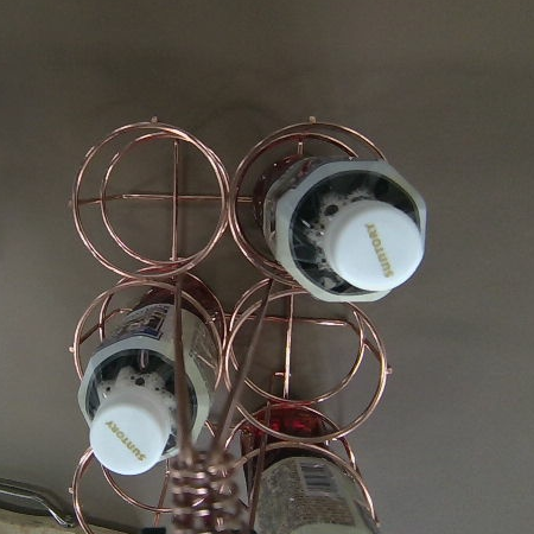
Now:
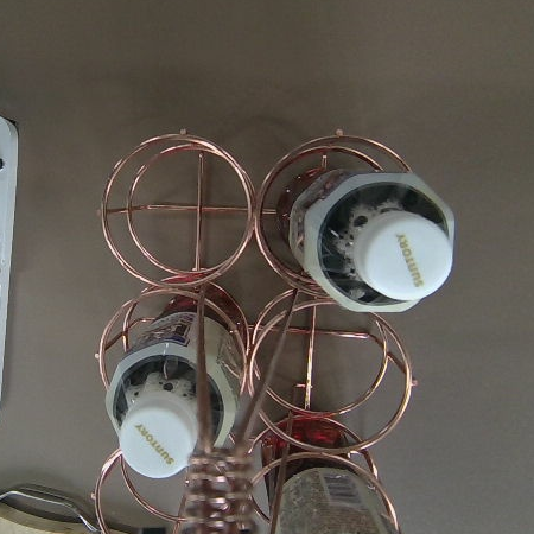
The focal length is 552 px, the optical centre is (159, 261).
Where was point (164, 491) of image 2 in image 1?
[134, 485]
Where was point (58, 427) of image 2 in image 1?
[27, 422]
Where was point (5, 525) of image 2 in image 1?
out of view
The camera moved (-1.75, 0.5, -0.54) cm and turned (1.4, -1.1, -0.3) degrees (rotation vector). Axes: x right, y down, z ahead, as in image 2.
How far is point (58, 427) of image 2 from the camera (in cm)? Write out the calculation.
Match in image 1: (27, 422)
Lens distortion: small
Without the rotation = (27, 422) rotated by (-1.4, 1.1, 0.3) degrees = (36, 435)
Parallax in x = 36 - 58 = -22 px
Pixels from centre = 36 - 159 = -123 px
Depth = (focal length · move right - pixels from centre · move ahead) / parallax = (552 · (-1.75) - (-123) · (-0.54)) / (-22) = (-966 - 66.42) / (-22) = -1032.42 / (-22) = 46.9 cm
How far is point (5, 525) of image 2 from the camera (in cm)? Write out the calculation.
Match in image 1: out of view, so can't triangulate
Depth ≈ 46.7 cm
